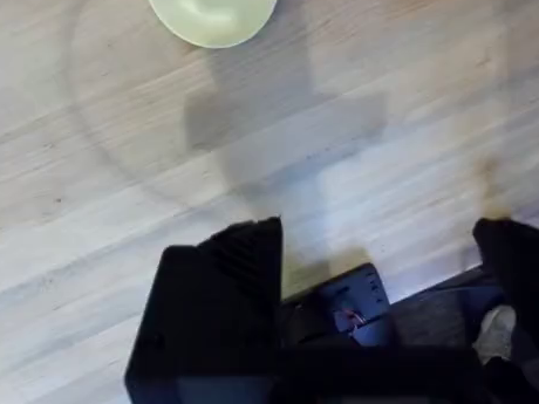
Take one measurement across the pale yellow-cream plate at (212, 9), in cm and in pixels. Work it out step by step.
Actual size: about 10.0 cm
Edge pixels: (156, 15), (271, 15)
Apparent size = 271 - 156 = 115 px
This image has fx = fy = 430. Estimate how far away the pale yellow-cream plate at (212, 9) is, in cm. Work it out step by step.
Distance from the camera = focal length * actual size / apparent size = 430 * 10.0 / 115 = 37.4 cm
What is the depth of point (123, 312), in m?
0.476
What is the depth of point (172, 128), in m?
0.411
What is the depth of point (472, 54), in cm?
42.9
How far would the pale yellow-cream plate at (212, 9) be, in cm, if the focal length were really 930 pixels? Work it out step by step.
Distance from the camera = focal length * actual size / apparent size = 930 * 10.0 / 115 = 80.9 cm
